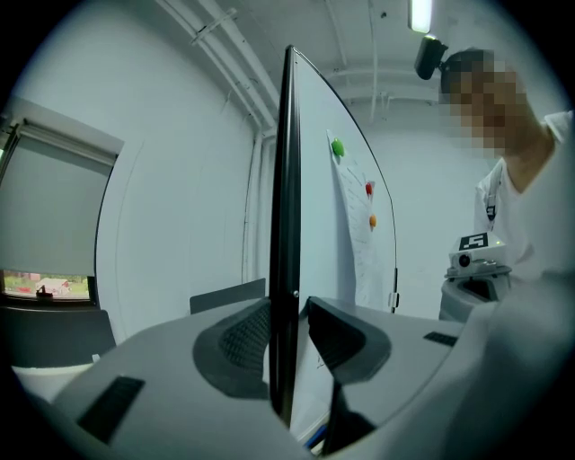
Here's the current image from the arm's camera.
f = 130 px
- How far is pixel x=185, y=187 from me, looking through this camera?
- Approximately 0.806 meters.
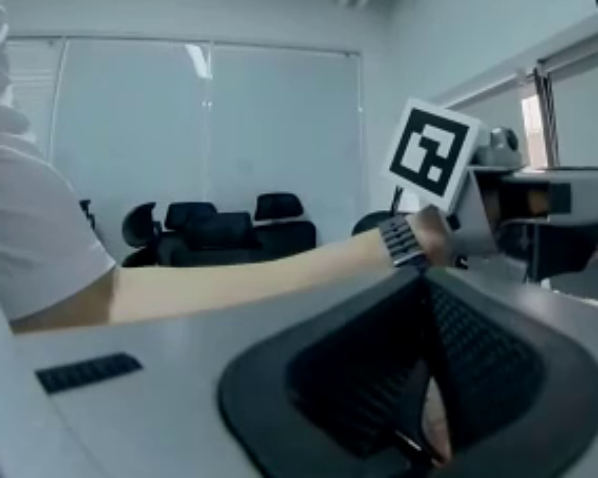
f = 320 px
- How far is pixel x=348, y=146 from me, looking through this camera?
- Approximately 2.393 meters.
